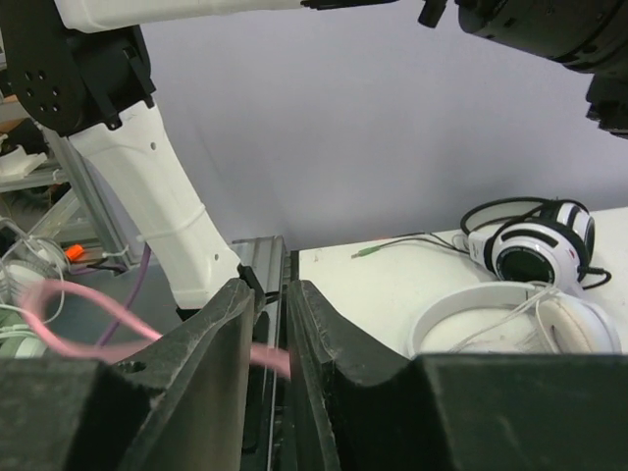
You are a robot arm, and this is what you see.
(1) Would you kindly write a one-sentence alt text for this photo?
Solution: A dark gripper is in front of a white table holding two pairs of headphones, with a white and black robot arm at the upper left.
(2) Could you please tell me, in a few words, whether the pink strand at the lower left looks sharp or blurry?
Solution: Blurry, as if moving
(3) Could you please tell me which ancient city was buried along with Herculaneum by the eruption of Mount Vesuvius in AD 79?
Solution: The city of Pompeii was buried along with Herculaneum.
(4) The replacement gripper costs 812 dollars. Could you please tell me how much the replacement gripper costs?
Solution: The replacement gripper costs 812 dollars.
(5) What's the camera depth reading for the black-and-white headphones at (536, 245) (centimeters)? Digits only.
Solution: 51.1
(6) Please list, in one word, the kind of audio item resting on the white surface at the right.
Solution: Headphones
